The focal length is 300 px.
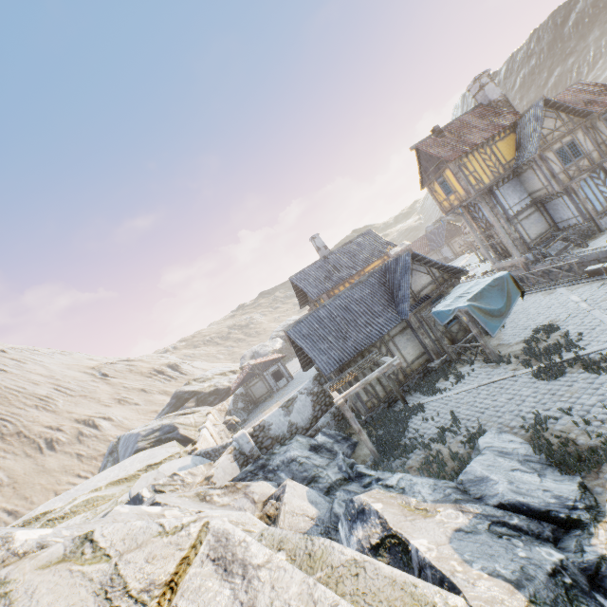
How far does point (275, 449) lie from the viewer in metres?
15.0

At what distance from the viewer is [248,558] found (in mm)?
4023

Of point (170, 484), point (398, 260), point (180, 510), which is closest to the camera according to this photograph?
point (180, 510)

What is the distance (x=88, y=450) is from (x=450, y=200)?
199ft

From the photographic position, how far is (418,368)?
16953 millimetres

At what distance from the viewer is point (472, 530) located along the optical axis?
6.11m

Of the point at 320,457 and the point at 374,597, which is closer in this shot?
the point at 374,597

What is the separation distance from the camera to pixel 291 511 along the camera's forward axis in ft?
29.8

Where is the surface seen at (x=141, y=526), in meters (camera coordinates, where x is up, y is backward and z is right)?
(-3.14, -4.27, -2.27)

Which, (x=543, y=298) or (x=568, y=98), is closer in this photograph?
(x=543, y=298)

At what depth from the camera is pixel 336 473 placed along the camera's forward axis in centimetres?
1194

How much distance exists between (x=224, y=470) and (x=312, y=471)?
16.6 ft

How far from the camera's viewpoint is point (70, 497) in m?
18.4

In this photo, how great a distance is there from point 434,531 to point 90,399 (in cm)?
7394

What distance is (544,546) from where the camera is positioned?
19.0 feet

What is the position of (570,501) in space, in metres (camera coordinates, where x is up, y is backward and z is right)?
(-4.18, -6.42, 5.65)

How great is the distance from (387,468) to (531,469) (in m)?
4.87

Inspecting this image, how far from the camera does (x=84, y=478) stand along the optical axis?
43.4m

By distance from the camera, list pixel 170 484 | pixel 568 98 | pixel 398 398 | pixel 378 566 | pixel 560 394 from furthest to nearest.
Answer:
pixel 568 98
pixel 398 398
pixel 170 484
pixel 560 394
pixel 378 566

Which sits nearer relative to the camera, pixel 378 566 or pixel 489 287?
pixel 378 566

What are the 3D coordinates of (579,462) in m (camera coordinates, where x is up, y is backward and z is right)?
(-3.84, -7.33, 6.66)

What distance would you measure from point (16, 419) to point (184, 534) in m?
71.0

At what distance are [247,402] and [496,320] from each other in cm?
2978
